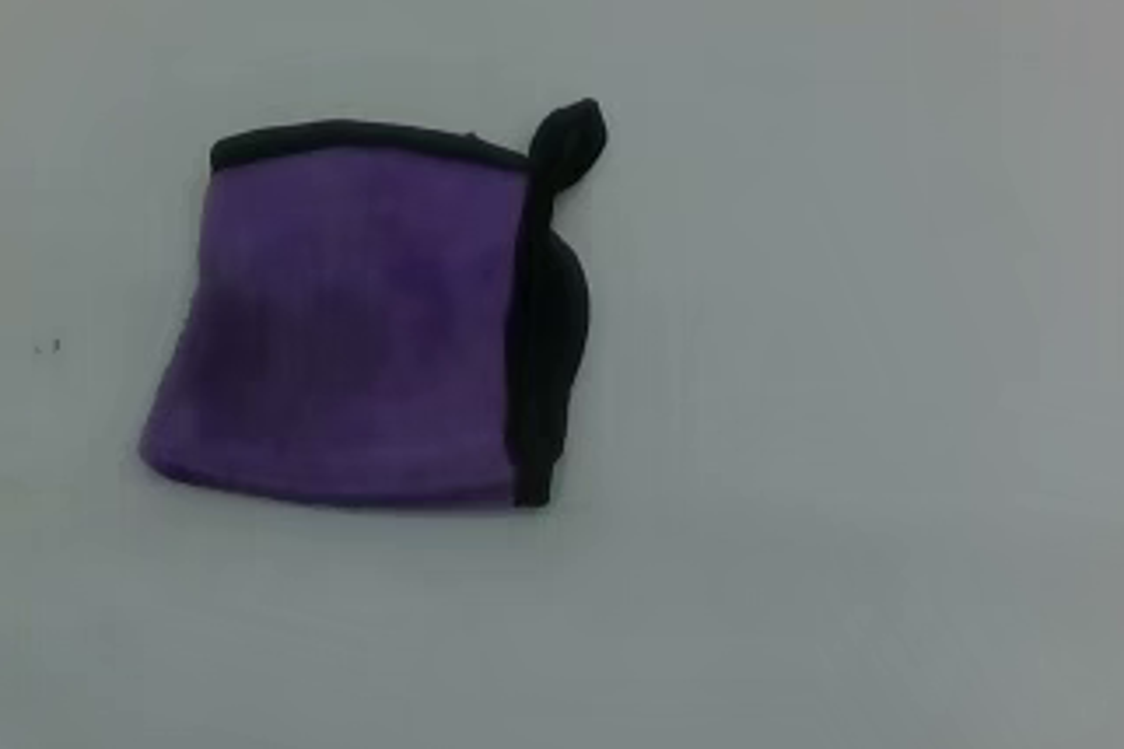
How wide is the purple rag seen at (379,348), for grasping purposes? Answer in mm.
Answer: I'd put it at 109 mm.
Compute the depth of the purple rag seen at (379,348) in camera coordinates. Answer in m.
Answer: Roughly 0.585 m from the viewpoint.
